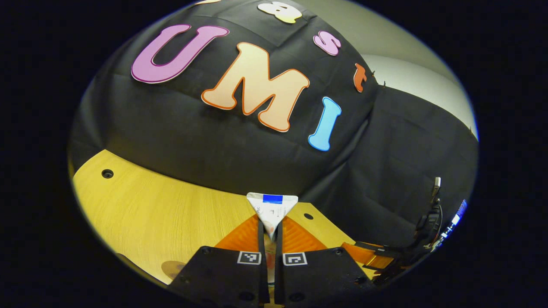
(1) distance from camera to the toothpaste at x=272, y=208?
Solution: 11.8 centimetres from the camera.
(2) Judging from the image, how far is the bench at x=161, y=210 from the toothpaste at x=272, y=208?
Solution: roughly 33.2 centimetres
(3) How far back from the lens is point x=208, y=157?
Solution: The depth is 42.7 centimetres.
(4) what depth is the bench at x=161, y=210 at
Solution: It's roughly 23.8 centimetres from the lens.
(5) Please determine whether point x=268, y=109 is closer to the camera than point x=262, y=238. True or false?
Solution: false
